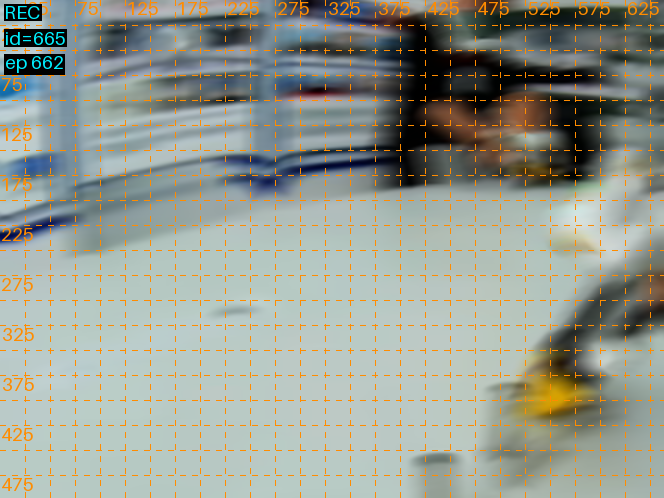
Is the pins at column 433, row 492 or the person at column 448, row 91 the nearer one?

The pins.

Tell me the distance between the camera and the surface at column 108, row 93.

About 1.81 metres.

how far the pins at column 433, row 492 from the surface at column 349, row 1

About 2.68 metres.

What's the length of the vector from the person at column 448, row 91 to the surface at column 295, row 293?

About 1.21 metres.

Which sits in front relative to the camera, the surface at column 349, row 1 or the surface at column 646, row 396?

The surface at column 646, row 396.

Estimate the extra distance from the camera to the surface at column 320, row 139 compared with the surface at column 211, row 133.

About 0.35 metres.

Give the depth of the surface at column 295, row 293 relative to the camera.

About 0.59 metres.

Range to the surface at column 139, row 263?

About 0.81 metres.

